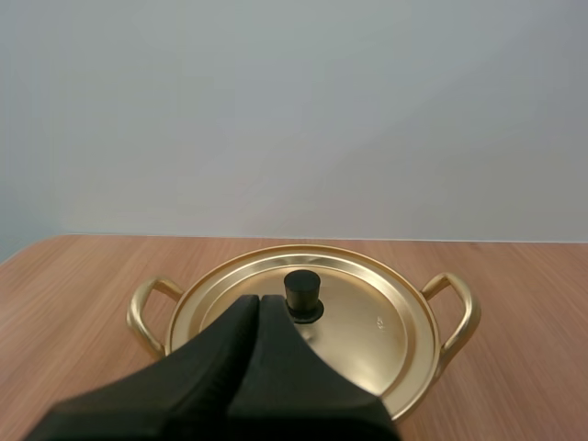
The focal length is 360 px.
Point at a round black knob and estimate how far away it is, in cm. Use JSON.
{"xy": [300, 282], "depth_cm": 21.9}
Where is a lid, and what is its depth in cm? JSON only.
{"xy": [368, 323], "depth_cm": 22.5}
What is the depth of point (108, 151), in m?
0.403
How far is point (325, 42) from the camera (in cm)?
33.9
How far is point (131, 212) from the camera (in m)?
0.444
